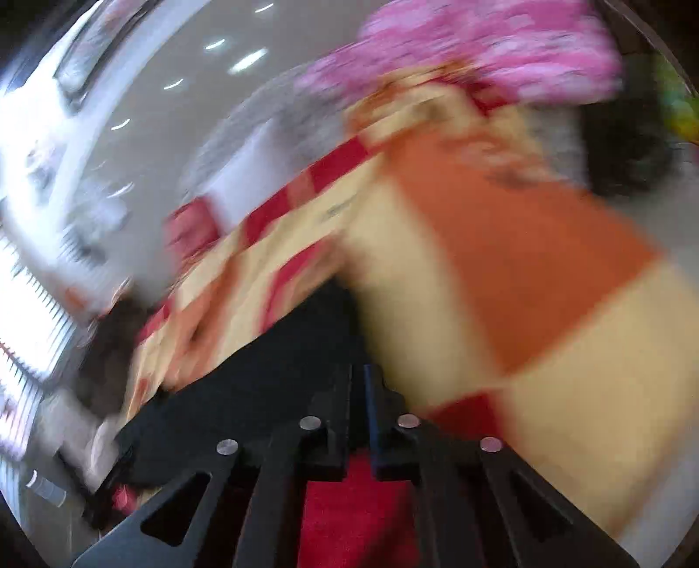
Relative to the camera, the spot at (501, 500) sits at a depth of 4.4 centimeters.
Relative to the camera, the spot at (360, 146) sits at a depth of 34.7 centimeters.
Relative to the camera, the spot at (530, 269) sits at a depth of 11.3 centimeters.
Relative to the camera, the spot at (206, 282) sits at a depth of 43.3 centimeters.
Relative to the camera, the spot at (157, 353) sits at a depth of 43.9 centimeters.
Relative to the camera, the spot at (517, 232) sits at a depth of 12.7 centimeters.
